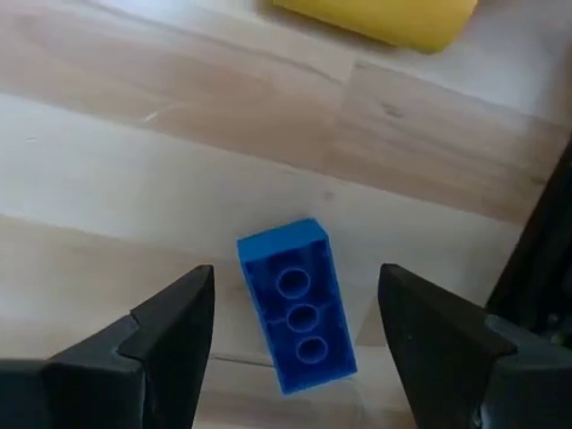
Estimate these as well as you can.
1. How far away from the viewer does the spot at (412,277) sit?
97 millimetres
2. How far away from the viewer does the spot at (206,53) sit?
128 millimetres
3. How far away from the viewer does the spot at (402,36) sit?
120 millimetres
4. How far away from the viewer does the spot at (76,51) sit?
119 millimetres
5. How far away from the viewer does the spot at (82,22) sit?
117 millimetres
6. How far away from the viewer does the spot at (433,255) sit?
176 millimetres
